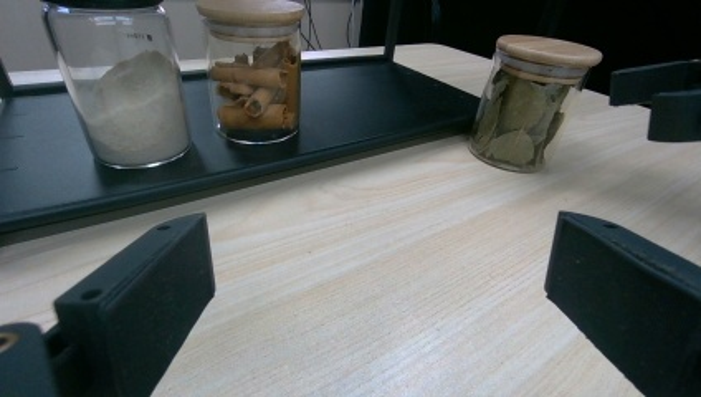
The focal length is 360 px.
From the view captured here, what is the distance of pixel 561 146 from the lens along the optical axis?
31.9cm

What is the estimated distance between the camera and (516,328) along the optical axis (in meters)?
0.146

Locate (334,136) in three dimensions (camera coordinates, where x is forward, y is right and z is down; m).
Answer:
(0.267, -0.011, -0.047)

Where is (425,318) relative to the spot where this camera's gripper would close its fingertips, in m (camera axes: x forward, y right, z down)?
(0.033, 0.021, 0.041)

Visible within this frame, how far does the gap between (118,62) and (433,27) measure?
1.252 meters

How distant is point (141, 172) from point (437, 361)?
0.189 metres

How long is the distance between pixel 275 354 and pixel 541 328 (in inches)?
4.22

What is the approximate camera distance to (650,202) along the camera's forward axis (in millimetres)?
247

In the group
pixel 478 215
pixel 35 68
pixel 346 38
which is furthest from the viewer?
pixel 346 38

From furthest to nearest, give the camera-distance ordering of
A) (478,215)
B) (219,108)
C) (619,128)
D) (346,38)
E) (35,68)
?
(346,38) → (35,68) → (619,128) → (219,108) → (478,215)

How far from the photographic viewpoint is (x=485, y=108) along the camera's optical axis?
263 millimetres

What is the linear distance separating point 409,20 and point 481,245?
1.314 m

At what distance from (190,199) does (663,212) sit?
29.9cm

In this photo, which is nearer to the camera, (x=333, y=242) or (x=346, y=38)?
(x=333, y=242)

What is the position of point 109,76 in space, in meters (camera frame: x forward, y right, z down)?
(0.181, -0.122, -0.062)

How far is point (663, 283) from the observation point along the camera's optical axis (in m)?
0.061

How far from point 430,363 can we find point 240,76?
0.194m

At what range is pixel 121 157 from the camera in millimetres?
206

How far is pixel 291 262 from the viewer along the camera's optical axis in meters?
0.166

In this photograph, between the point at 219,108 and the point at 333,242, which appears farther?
the point at 219,108

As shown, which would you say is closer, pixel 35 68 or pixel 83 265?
pixel 83 265

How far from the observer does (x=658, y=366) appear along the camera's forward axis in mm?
62

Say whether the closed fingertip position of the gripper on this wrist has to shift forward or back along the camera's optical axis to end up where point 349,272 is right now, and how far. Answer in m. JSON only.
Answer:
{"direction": "forward", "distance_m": 0.051}

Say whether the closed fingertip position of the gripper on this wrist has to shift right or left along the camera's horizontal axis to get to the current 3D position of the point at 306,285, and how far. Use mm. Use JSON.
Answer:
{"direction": "left", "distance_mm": 28}

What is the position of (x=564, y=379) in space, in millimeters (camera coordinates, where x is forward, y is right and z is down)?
(129, 77, 65)

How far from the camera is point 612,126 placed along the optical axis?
38.2cm

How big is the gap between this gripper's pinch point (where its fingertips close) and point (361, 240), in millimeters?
71
